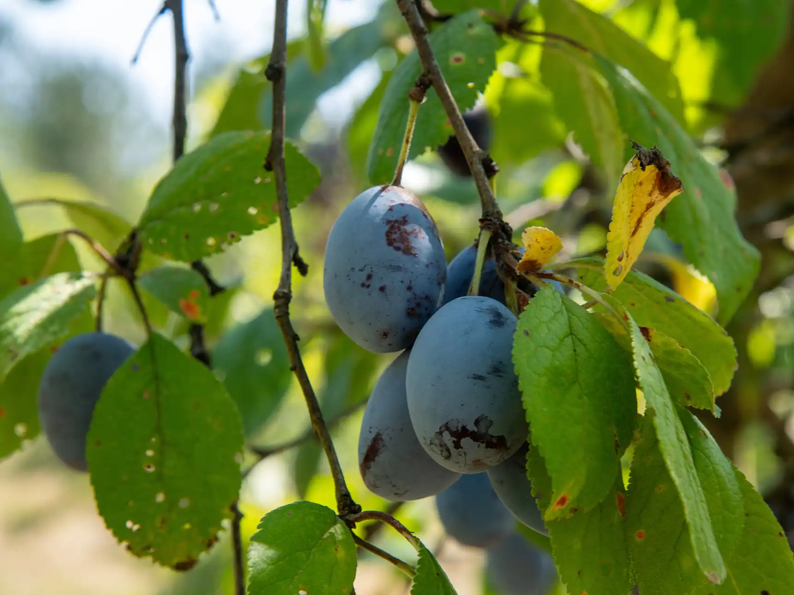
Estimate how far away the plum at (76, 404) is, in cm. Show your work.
Edge pixels: (115, 335), (65, 464)
Actual size ≈ 3.6 cm
Apparent size = √((115 − 65)² + (464 − 335)²) = 138 px
Focal length ≈ 2370 px
Distance from the camera = focal length × actual size / apparent size = 2370 × 3.6 / 138 = 61.8 cm
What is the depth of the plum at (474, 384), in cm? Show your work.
Edge pixels: (457, 297), (474, 473)
Actual size ≈ 3.8 cm
Apparent size = √((474 − 457)² + (473 − 297)²) = 177 px
Distance from the camera = focal length × actual size / apparent size = 2370 × 3.8 / 177 = 50.9 cm
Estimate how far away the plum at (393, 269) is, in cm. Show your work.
Edge pixels: (384, 185), (384, 353)
Actual size ≈ 3.8 cm
Apparent size = 353 − 185 = 168 px
Distance from the camera = focal length × actual size / apparent size = 2370 × 3.8 / 168 = 53.6 cm
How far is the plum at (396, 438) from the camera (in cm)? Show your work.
Edge pixels: (388, 365), (440, 492)
Actual size ≈ 3.1 cm
Apparent size = √((440 − 388)² + (492 − 365)²) = 137 px
Distance from the camera = focal length × actual size / apparent size = 2370 × 3.1 / 137 = 53.6 cm
